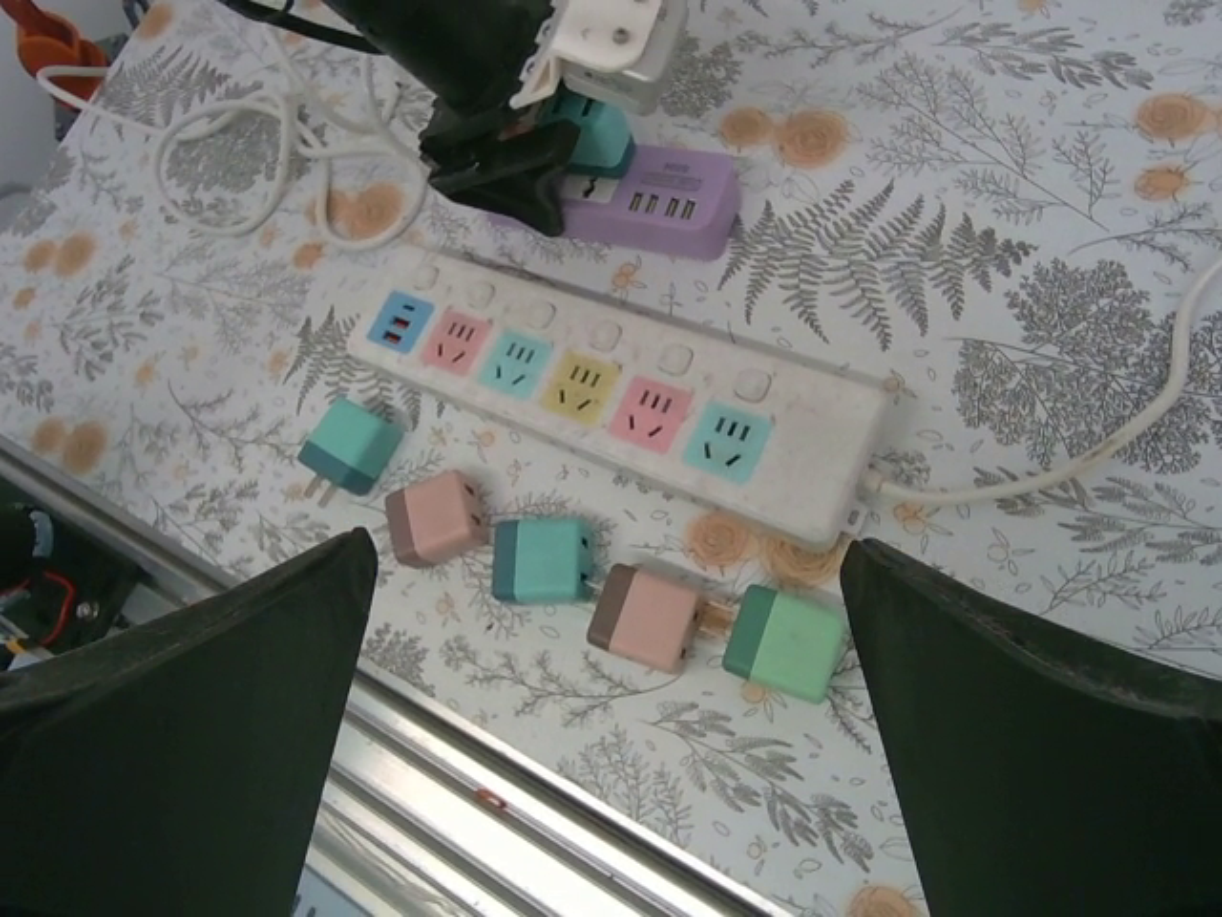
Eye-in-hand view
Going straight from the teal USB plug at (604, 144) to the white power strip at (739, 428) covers 17 centimeters.
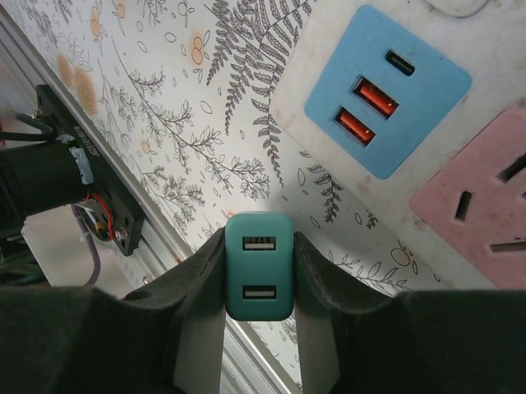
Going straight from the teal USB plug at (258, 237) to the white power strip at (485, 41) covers 9 centimeters.
